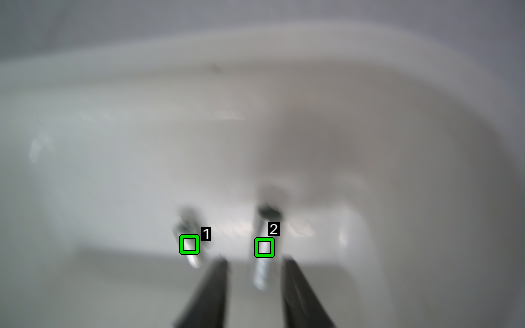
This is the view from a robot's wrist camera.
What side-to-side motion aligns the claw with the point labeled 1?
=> Estimate: 1.8 in to the left.
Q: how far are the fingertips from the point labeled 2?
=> Something like 0.5 in.
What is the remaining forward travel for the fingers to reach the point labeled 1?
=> The point labeled 1 is 1.1 in ahead.
